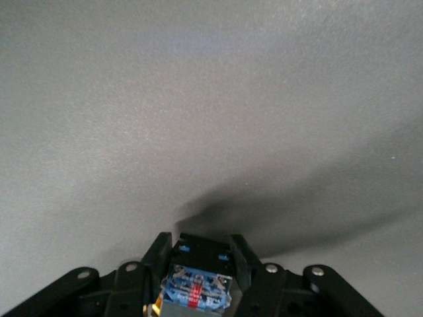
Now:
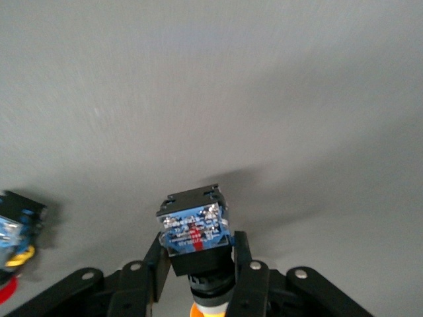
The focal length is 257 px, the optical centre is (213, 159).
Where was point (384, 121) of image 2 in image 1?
[402, 296]
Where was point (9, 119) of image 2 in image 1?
[20, 292]
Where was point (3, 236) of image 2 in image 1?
out of view
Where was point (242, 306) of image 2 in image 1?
on the gripper
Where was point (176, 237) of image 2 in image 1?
moved
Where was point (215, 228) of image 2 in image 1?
moved
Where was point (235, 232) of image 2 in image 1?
moved
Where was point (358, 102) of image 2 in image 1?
[364, 277]
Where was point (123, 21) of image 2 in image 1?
[103, 212]
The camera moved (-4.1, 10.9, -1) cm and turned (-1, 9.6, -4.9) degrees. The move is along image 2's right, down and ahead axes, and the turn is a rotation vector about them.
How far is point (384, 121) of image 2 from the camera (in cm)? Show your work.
Same point in image 1: (402, 296)
Lens distortion: small
Corrected for the turn = (402, 296) rotated by (1, -9.6, 4.9) degrees = (331, 290)
Parallax in y = 290 - 121 = 169 px
Pixels from centre = 290 - 159 = 131 px
Depth = (focal length × move down - pixels from centre × move ahead) / parallax = (257 × 10.9 - 131 × (-1)) / 169 = (2801.3 - (-131)) / 169 = 2932.3 / 169 = 17.4 cm
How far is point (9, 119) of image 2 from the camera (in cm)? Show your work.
Same point in image 1: (20, 292)
Lens distortion: small
Corrected for the turn = (20, 292) rotated by (1, -9.6, 4.9) degrees = (-69, 286)
Parallax in y = 286 - 119 = 167 px
Pixels from centre = 286 - 159 = 127 px
Depth = (focal length × move down - pixels from centre × move ahead) / parallax = (257 × 10.9 - 127 × (-1)) / 167 = (2801.3 - (-127)) / 167 = 2928.3 / 167 = 17.5 cm
